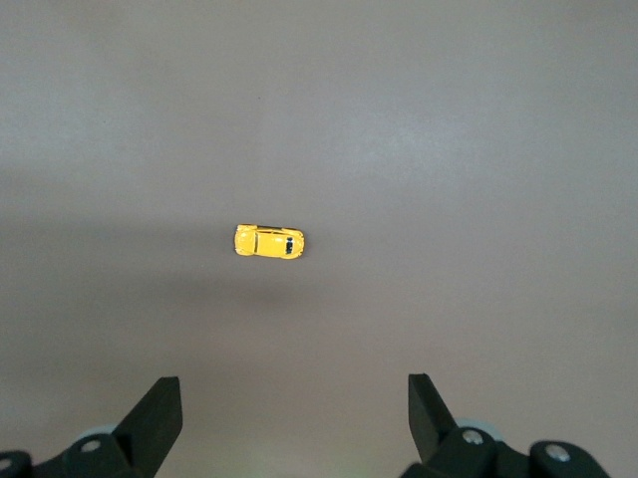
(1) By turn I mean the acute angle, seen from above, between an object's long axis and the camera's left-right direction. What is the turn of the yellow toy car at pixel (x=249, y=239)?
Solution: About 2°
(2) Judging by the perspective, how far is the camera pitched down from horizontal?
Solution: About 81°
